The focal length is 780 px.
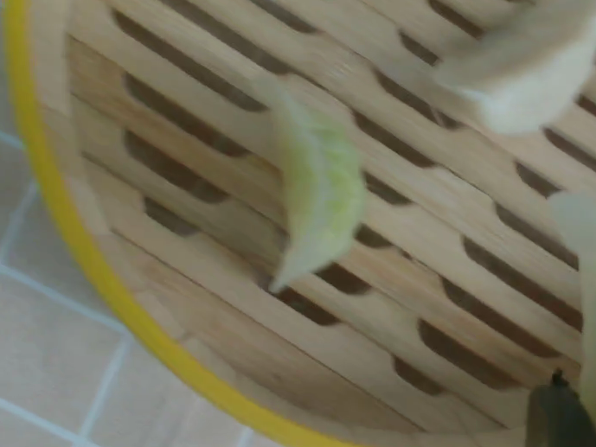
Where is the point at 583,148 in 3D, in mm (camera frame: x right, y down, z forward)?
(86, -23, 234)

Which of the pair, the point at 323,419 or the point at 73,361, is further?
the point at 73,361

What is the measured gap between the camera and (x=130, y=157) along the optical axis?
0.784 feet

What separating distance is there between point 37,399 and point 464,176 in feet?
0.519

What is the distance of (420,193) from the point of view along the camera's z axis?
0.770 ft

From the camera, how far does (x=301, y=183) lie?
0.741 feet

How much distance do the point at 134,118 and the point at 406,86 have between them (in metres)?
0.082

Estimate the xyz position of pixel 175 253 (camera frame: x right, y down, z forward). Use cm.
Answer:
(-3.7, 0.9, 23.8)

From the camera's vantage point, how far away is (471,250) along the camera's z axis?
23.5 centimetres

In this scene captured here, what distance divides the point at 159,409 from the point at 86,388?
0.082 ft

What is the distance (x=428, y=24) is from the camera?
238 mm

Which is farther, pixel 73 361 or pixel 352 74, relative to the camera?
pixel 73 361

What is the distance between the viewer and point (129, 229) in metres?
0.238

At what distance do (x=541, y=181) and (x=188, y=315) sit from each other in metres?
0.114

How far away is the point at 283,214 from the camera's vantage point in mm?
236

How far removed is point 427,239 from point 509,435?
62 millimetres

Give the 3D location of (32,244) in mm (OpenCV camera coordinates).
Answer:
(-88, 7, 268)

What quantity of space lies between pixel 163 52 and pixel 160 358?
9.4 centimetres

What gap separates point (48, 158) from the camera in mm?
204

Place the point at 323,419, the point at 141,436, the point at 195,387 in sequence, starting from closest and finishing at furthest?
1. the point at 195,387
2. the point at 323,419
3. the point at 141,436

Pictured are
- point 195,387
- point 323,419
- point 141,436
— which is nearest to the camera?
point 195,387

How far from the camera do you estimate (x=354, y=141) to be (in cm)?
23.6

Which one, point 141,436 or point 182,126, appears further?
point 141,436
